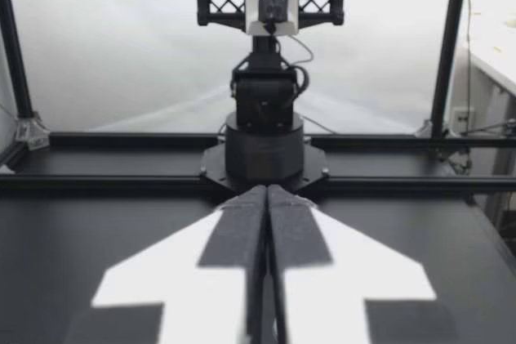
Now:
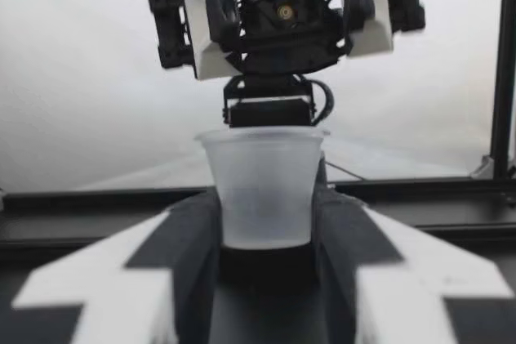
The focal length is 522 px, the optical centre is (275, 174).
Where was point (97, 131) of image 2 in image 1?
[119, 81]
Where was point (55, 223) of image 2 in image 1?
[97, 160]
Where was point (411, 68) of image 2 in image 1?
[377, 42]
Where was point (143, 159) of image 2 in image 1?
[156, 105]
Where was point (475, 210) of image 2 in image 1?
[415, 163]
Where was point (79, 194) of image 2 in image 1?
[111, 136]
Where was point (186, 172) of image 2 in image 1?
[191, 116]
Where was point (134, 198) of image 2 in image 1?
[155, 141]
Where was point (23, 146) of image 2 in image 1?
[58, 91]
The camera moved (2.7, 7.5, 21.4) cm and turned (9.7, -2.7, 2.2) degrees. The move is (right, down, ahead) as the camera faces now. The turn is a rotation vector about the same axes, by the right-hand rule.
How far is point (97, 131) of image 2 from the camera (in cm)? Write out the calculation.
Same point in image 1: (119, 81)
Lens distortion: small
With the camera's turn undone = (119, 81) rotated by (-9.7, 2.7, -2.2) degrees = (146, 176)
Shift in x = 146 - 97 = 49 px
Pixels from centre = 146 - 275 = -129 px
Depth = (focal length * move right - pixels from centre * move ahead) / shift = (522 * 2.7 - (-129) * 21.4) / 49 = (1409.4 - (-2760.6)) / 49 = 4170 / 49 = 85.1 cm
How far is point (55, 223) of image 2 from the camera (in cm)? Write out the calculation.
Same point in image 1: (97, 160)
Lens distortion: small
With the camera's turn undone = (97, 160) rotated by (-9.7, 2.7, -2.2) degrees = (124, 255)
Shift in x = 124 - 55 = 69 px
Pixels from centre = 124 - 275 = -151 px
Depth = (focal length * move right - pixels from centre * move ahead) / shift = (522 * 2.7 - (-151) * 21.4) / 69 = (1409.4 - (-3231.4)) / 69 = 4640.8 / 69 = 67.3 cm
